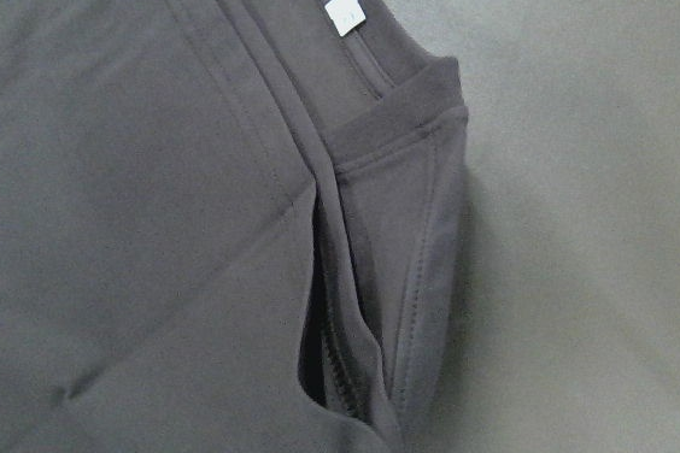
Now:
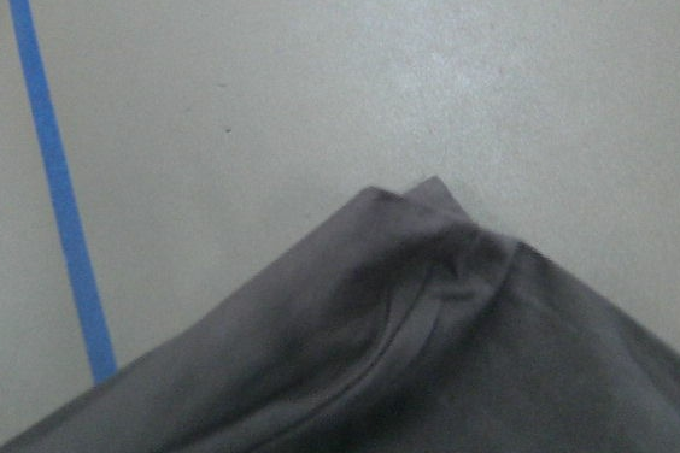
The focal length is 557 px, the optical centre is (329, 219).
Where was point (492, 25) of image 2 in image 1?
out of view
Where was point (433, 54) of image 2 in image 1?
out of view
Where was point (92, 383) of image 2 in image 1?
out of view
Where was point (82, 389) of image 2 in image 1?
out of view
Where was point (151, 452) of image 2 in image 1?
out of view
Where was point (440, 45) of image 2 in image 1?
out of view
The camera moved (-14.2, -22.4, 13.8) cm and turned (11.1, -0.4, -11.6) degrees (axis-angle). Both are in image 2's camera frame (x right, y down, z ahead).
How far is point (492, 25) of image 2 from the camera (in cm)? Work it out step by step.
Match in image 1: out of view, so can't triangulate
Depth by eye ≈ 21.9 cm
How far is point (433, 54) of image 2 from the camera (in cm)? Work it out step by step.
Match in image 1: out of view, so can't triangulate
Depth by eye ≈ 21.9 cm
